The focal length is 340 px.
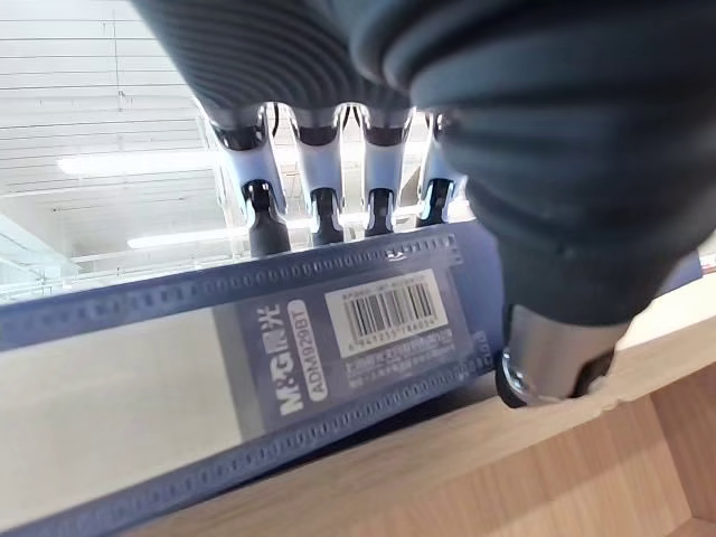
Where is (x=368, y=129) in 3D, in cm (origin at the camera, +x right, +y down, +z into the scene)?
(0.0, -5.5, 12.6)

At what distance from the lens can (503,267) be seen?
0.215ft

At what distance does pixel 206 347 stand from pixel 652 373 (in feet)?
0.50

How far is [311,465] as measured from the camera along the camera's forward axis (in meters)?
0.08

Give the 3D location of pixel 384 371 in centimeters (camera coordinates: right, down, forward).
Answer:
(0.4, 2.3, 8.2)

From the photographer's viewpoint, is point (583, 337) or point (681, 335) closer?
point (583, 337)

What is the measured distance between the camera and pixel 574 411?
0.11 m

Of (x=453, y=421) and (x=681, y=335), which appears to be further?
(x=681, y=335)

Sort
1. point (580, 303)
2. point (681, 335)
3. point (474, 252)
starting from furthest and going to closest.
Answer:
point (681, 335), point (474, 252), point (580, 303)

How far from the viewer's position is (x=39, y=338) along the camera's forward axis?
0.06 meters

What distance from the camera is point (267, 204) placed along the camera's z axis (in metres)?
0.13

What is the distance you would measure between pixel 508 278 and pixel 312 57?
0.06 meters

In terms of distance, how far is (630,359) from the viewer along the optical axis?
0.407 ft

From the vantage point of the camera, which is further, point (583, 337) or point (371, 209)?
point (371, 209)

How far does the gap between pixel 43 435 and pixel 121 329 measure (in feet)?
0.07

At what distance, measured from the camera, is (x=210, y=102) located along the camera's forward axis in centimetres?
7.6

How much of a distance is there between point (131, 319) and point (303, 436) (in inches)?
1.61

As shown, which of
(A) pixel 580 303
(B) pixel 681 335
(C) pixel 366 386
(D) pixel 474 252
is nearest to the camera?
(A) pixel 580 303

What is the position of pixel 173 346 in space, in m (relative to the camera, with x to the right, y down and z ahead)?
(-0.036, 0.013, 0.063)

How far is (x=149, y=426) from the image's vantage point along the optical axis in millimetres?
62

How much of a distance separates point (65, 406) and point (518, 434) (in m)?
0.11

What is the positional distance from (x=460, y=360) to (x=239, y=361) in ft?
0.19

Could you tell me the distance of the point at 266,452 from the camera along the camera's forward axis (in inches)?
2.74
